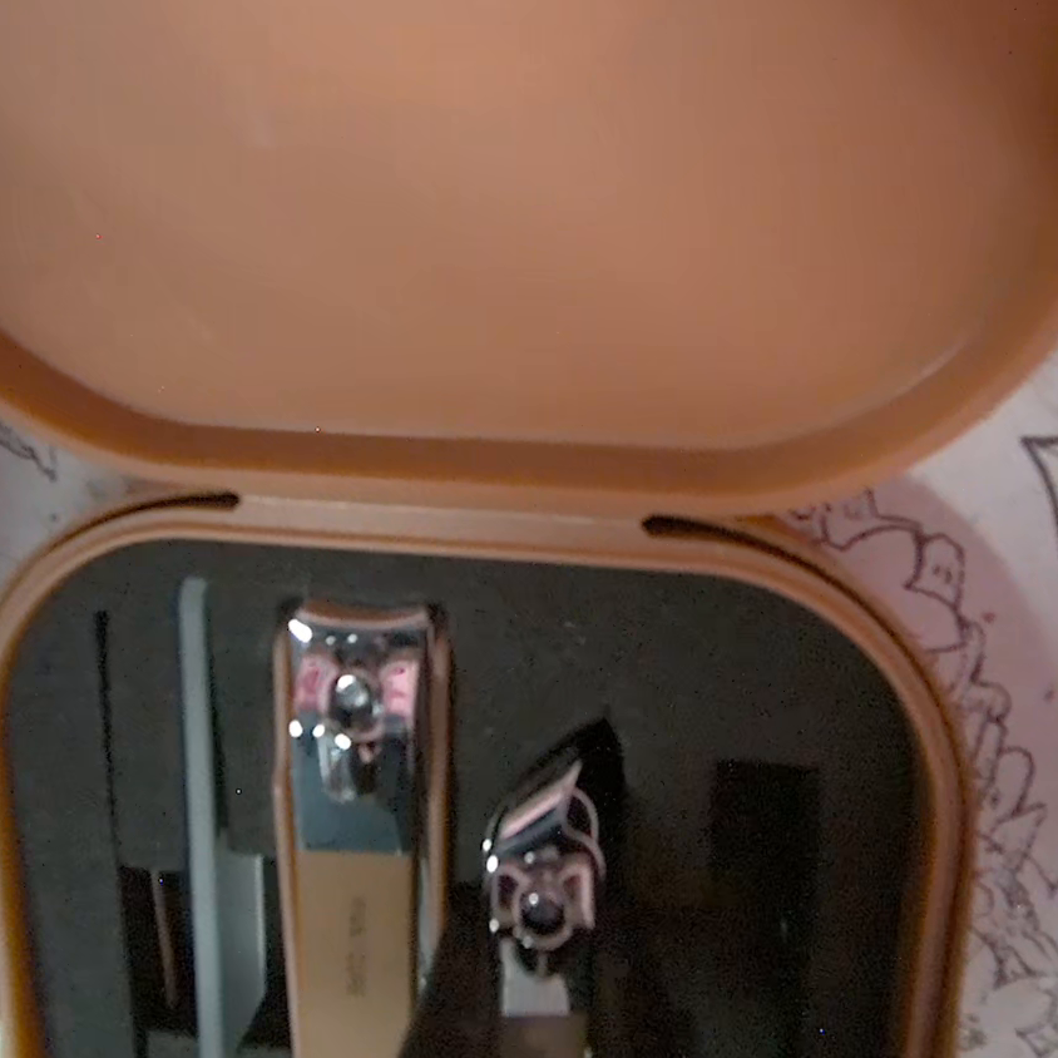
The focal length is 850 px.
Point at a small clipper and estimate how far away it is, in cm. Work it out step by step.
Location: (360, 666)
Opposite edges: (282, 912), (441, 914)
Size in pixels = sqrt((441 - 282)**2 + (914 - 912)**2) = 159 px
Physical size ~ 1.8 cm
Distance = focal length * physical size / size in pixels = 850 * 1.8 / 159 = 9.6 cm
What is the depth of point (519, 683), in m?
0.090
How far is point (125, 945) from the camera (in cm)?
9.9
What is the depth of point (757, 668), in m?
0.087
